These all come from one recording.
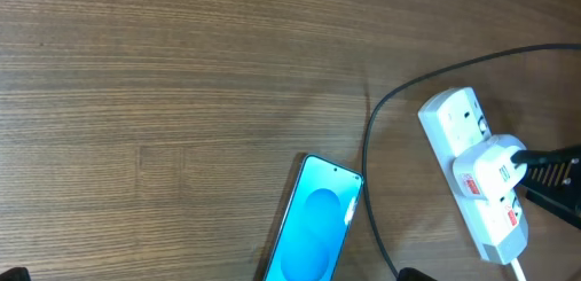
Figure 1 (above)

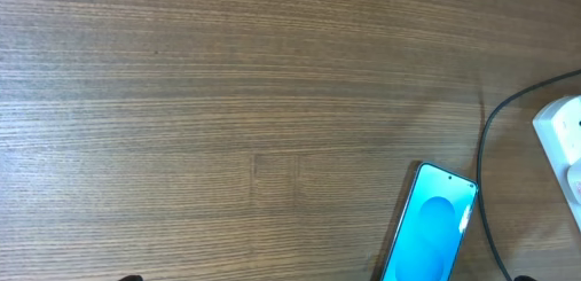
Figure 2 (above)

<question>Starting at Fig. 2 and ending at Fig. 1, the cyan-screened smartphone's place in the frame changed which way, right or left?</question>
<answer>left</answer>
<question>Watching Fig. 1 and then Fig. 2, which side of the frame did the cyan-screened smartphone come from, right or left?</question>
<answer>left</answer>
